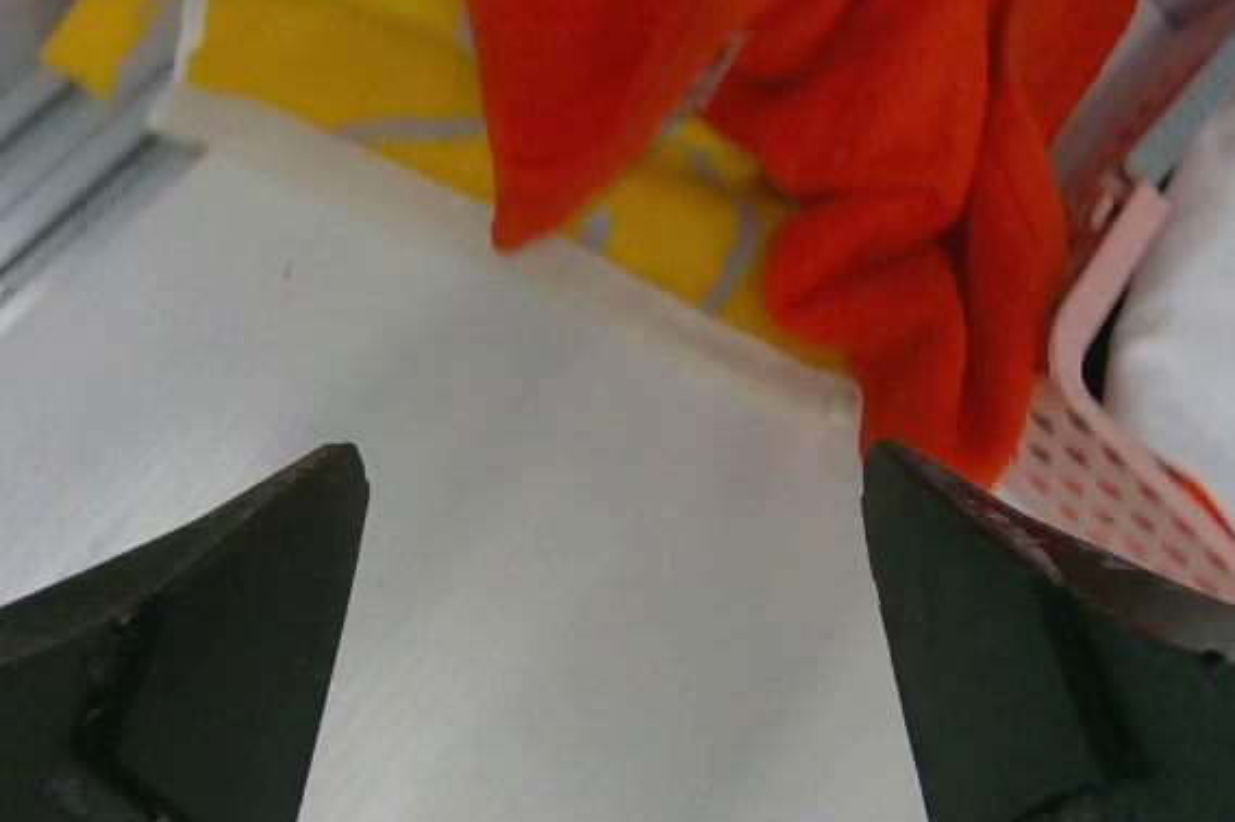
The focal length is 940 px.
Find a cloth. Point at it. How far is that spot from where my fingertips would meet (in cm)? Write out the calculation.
Where the fingertips would meet: at (611, 464), depth ≈ 14.9 cm
Cloth: at (899, 16), depth ≈ 26.1 cm
Ahead = object depth - fingertip depth = 26.1 - 14.9 = 11.2 cm
Right of the fingertips ≈ 7.9 cm
Down from the fingertips ≈ -11.1 cm
Total distance = sqrt(ahead^2 + right^2 + down^2) = sqrt(11.2^2 + 7.9^2 + (-11.1)^2) = 17.6 cm
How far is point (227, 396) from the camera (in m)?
0.260
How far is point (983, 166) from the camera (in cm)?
26.4
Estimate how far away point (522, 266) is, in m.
0.286
